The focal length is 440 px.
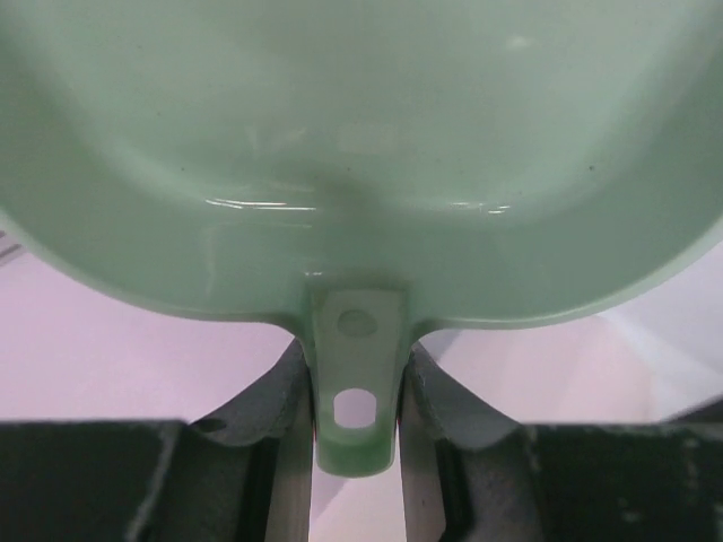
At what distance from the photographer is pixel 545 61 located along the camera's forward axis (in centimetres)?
8.6

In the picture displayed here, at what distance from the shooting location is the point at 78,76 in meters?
0.089

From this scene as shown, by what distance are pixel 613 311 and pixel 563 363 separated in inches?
2.48

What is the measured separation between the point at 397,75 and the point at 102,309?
21.58 inches

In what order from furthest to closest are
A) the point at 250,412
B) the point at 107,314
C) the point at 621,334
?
the point at 107,314 → the point at 621,334 → the point at 250,412

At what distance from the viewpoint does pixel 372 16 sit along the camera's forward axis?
0.082 meters

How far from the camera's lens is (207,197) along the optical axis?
0.107m

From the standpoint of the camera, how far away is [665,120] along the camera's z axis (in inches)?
3.44

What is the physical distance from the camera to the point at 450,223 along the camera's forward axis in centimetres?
10.8

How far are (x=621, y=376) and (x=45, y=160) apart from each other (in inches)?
14.37

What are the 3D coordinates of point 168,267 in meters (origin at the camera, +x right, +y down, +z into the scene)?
(-0.046, -0.003, 0.099)

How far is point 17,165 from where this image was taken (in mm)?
83

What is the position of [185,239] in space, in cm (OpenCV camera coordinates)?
(-4.3, -0.9, 10.3)

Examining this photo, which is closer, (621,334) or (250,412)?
(250,412)

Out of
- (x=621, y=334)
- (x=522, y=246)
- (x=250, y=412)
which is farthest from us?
(x=621, y=334)

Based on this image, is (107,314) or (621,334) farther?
(107,314)

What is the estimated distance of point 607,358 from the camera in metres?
0.328

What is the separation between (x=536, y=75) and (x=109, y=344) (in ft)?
1.782

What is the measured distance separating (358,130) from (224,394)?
0.462 meters

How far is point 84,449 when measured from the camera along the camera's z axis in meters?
0.032

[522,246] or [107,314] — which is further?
[107,314]

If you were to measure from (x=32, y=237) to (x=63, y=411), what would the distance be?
0.469 metres

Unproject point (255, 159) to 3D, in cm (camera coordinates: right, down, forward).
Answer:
(-2.6, -2.8, 10.2)
